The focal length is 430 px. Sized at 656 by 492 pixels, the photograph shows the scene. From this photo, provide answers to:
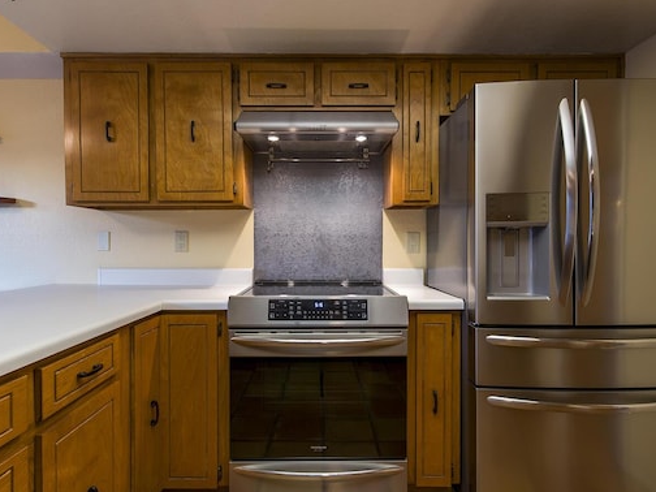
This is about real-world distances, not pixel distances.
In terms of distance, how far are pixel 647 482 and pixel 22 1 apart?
3.20 metres

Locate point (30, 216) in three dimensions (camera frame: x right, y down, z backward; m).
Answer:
(-1.79, -0.18, -2.54)

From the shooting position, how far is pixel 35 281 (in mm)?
2546

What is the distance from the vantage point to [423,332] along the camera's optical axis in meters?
1.93

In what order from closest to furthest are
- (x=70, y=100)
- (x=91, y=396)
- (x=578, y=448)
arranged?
(x=91, y=396)
(x=578, y=448)
(x=70, y=100)

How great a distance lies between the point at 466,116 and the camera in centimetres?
187

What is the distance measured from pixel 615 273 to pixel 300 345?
1.29 meters

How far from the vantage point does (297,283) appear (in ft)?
8.34

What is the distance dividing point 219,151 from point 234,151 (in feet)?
0.26

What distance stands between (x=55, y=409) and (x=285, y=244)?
1597 millimetres

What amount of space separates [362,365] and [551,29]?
5.86 feet

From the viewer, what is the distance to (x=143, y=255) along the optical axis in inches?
101

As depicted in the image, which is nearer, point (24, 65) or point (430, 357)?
point (430, 357)

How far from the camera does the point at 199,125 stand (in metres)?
2.20

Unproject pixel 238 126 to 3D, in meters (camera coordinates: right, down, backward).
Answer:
(-0.42, -0.56, -2.02)

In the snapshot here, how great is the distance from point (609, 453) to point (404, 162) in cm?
155

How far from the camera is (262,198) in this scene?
2.57 meters

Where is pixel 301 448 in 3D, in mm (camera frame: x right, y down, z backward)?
(-119, 891, -1876)

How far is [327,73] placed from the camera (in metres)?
2.21

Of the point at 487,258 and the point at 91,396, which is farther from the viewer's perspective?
the point at 487,258

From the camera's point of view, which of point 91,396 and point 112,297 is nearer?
point 91,396

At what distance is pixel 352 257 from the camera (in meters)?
2.58

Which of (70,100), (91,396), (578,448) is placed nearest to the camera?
(91,396)
